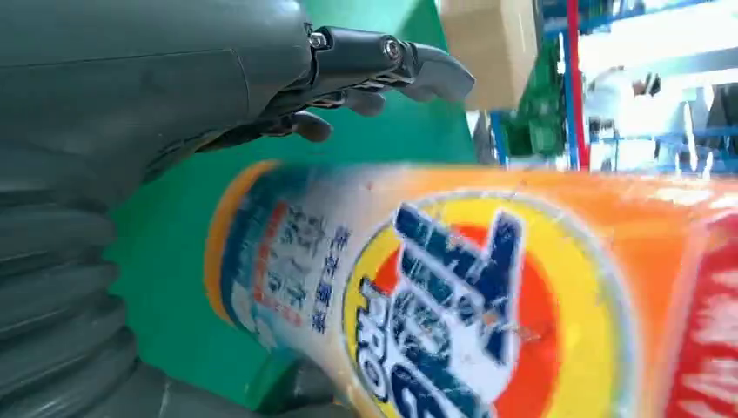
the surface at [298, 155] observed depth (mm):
354
